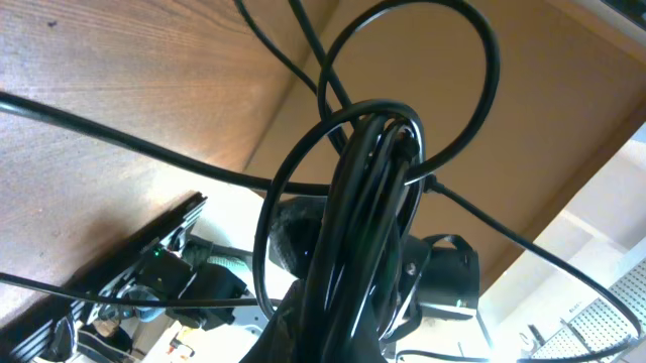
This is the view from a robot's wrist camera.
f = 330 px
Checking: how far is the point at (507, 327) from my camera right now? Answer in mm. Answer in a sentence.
From the lens, the point at (507, 327) is about 2612 millimetres away.
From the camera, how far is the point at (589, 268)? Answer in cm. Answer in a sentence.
The distance between the lens and the point at (589, 268) is 220.8 centimetres.
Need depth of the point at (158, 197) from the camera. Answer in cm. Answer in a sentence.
From the viewpoint of this photo, the point at (158, 197) is 45.5 centimetres away.
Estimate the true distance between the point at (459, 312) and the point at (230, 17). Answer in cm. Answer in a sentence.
The point at (459, 312) and the point at (230, 17) sit about 36.6 centimetres from each other.
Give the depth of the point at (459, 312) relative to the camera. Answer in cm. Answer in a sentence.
The point at (459, 312) has a depth from the camera of 28.2 centimetres.
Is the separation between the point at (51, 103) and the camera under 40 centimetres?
Yes.
